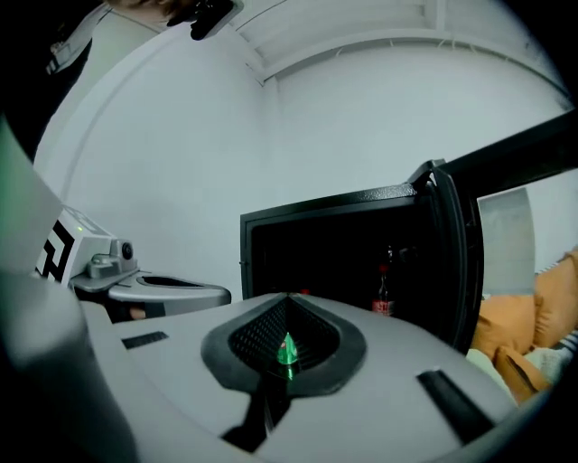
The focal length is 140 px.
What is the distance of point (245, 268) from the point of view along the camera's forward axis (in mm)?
293

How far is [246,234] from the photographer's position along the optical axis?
0.985ft

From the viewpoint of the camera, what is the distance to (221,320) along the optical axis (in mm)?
61

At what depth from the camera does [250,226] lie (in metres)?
0.296

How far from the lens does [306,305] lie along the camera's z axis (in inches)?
3.41

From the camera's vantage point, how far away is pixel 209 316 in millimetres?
64

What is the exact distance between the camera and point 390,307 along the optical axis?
0.261 metres

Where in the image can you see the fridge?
(334, 263)

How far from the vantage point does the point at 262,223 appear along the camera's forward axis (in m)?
0.282
